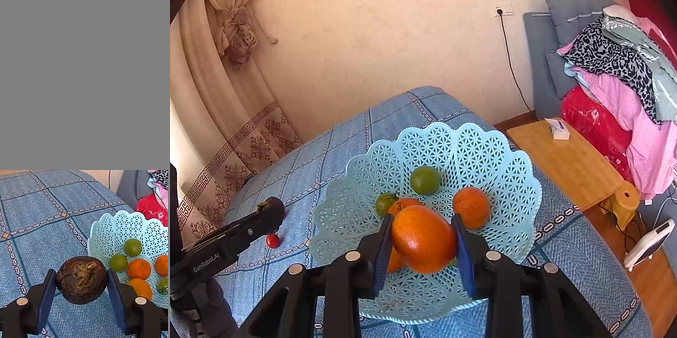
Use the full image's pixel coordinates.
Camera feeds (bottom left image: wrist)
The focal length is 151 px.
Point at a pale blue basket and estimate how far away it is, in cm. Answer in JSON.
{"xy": [107, 229], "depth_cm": 26.3}
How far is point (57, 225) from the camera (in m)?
0.292
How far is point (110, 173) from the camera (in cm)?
141.3
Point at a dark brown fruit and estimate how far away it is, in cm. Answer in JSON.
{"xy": [81, 279], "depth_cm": 10.5}
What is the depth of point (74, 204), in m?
0.347
